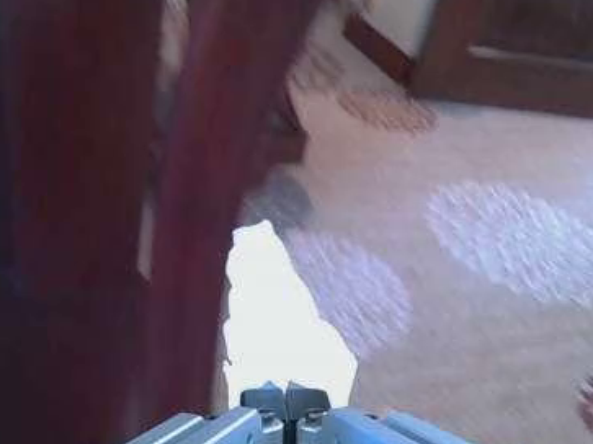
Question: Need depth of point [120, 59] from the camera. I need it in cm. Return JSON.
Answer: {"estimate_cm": 76.5}

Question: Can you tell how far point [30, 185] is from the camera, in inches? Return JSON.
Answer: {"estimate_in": 32.0}

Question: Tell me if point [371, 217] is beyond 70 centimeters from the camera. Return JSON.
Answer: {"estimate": true}

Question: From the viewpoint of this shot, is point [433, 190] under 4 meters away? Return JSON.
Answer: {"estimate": true}

